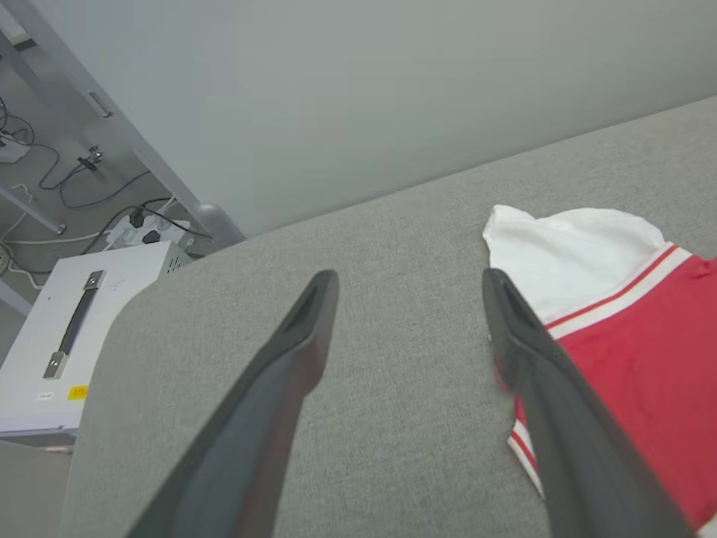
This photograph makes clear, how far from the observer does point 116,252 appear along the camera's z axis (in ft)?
2.459

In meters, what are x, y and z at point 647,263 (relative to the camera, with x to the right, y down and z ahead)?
(0.217, -0.004, 0.249)

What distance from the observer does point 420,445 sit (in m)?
0.236

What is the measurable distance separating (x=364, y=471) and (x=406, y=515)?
1.41 inches

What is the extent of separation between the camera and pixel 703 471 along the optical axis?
0.183 meters

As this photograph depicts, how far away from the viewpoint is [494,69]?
0.478 m

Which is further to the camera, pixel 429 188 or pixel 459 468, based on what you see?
pixel 429 188

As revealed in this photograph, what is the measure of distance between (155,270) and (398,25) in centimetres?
58.5

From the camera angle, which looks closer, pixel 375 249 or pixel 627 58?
pixel 375 249

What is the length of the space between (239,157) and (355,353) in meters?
0.399

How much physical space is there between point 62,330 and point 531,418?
0.797m

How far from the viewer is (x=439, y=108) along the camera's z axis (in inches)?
20.49

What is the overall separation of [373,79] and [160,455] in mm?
468

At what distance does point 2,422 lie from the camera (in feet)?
1.924

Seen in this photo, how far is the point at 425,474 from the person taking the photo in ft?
0.745

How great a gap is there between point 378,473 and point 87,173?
146.1 cm

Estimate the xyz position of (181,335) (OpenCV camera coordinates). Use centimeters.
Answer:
(-16.0, 6.0, 34.9)

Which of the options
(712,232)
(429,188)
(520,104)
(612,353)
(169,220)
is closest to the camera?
(612,353)

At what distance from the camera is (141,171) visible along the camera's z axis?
1.211 m

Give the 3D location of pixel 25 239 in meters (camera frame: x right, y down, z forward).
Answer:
(-0.994, -0.089, 1.148)

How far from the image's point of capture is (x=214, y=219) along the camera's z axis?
65.1 centimetres

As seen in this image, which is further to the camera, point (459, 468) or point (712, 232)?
point (712, 232)

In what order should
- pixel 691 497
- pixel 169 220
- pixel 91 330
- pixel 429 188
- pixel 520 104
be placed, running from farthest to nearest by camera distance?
pixel 169 220 > pixel 91 330 > pixel 520 104 > pixel 429 188 > pixel 691 497
